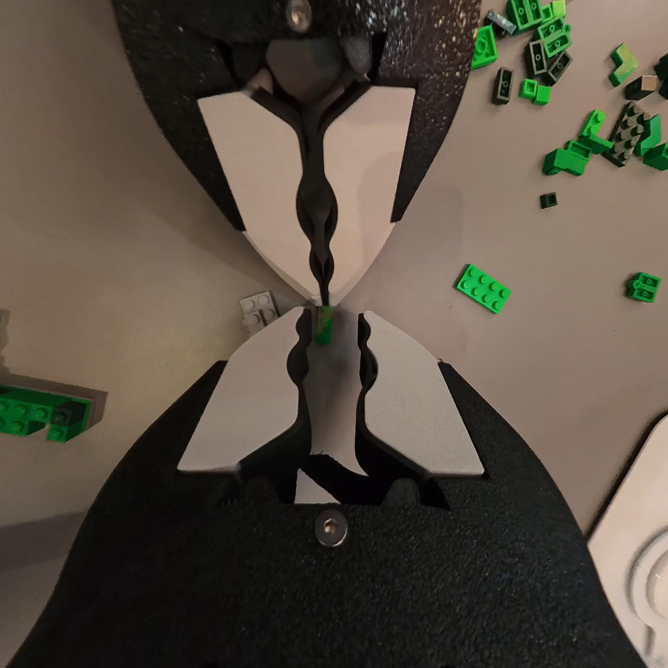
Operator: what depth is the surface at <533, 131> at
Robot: Looks like 16.3 centimetres.
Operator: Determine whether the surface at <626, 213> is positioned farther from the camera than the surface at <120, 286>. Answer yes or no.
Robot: Yes
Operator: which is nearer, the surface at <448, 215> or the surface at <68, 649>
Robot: That would be the surface at <68, 649>.
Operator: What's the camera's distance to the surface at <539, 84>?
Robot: About 16.0 centimetres from the camera.
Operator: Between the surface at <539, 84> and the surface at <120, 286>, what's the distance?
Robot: Close to 25.5 centimetres.
